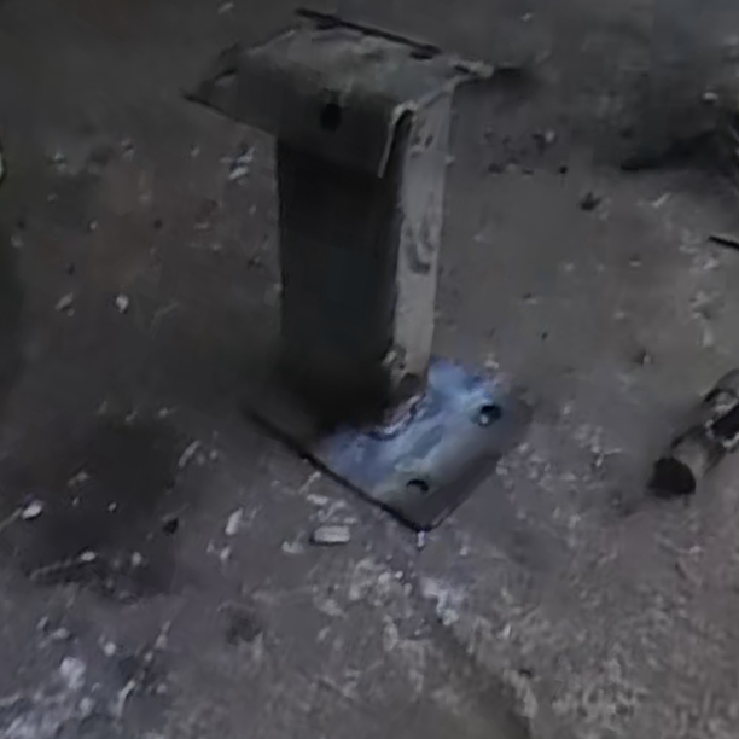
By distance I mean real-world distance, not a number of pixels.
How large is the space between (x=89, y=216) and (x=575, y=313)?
1.429 ft

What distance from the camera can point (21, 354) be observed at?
69.9 cm

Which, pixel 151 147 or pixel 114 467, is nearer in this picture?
pixel 114 467

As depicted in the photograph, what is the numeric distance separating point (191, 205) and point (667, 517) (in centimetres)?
46.6

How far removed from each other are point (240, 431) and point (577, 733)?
29.1 cm

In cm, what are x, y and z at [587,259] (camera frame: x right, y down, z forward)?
(18.1, -9.2, 80.1)

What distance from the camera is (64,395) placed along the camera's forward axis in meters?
0.678

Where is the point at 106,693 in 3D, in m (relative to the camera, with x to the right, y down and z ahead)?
(-0.145, 0.179, 0.530)

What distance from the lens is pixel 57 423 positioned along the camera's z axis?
2.168 ft

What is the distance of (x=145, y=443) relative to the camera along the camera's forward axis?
0.654 meters

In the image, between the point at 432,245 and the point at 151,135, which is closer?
the point at 432,245

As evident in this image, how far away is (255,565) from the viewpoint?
1.922ft

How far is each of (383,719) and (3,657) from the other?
0.711 feet

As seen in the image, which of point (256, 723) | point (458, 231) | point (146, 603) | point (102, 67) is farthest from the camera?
point (102, 67)

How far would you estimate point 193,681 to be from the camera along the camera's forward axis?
53.2 cm

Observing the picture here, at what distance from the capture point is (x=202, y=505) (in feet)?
2.039

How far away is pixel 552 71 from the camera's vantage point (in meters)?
0.989

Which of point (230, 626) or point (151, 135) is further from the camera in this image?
point (151, 135)

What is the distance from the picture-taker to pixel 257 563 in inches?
23.14

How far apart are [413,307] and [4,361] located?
29.8 centimetres

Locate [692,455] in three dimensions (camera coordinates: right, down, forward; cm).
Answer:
(20.5, 5.5, 61.3)

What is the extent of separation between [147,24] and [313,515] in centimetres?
77.0

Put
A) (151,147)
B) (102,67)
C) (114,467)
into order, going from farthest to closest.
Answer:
(102,67) > (151,147) > (114,467)
